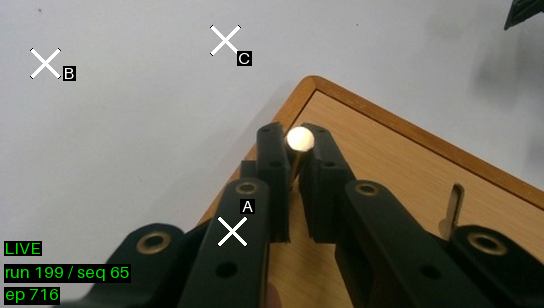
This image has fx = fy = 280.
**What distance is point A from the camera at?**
6.0 cm

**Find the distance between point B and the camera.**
14.9 cm

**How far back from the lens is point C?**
17.3 cm

